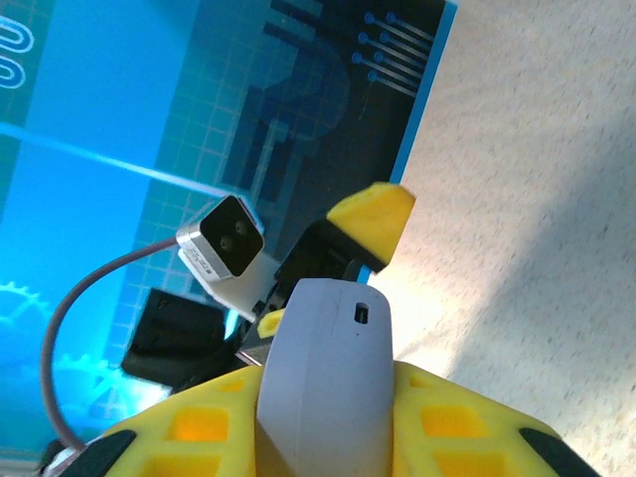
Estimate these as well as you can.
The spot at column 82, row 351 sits 0.657 metres from the camera.
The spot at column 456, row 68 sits 0.619 metres from the camera.
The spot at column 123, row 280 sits 0.658 metres from the camera.
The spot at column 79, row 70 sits 0.596 metres from the camera.
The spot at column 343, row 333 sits 0.085 metres from the camera.
